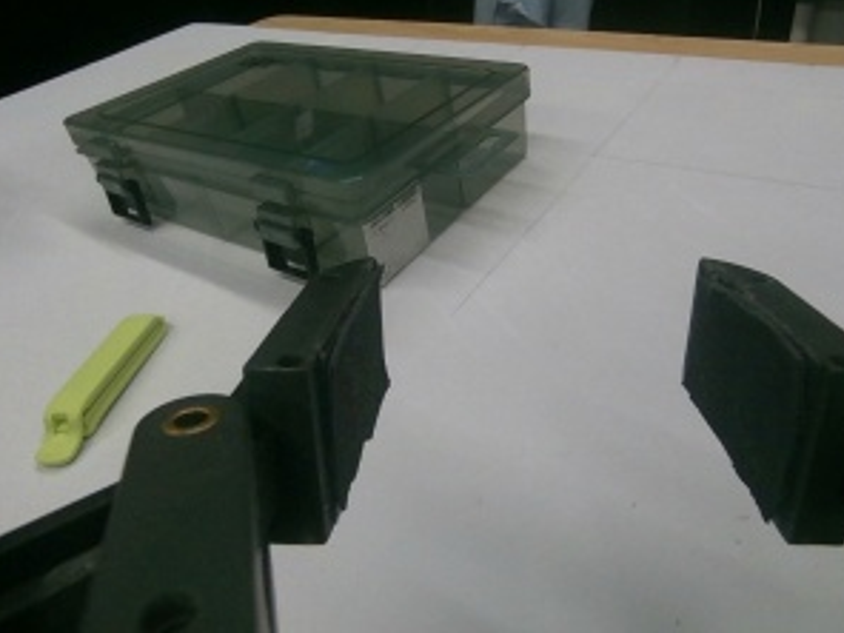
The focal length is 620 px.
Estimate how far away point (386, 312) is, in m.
0.236
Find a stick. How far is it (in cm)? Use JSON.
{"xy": [101, 389], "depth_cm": 20.8}
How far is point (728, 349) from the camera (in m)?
0.090
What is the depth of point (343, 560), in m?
0.157
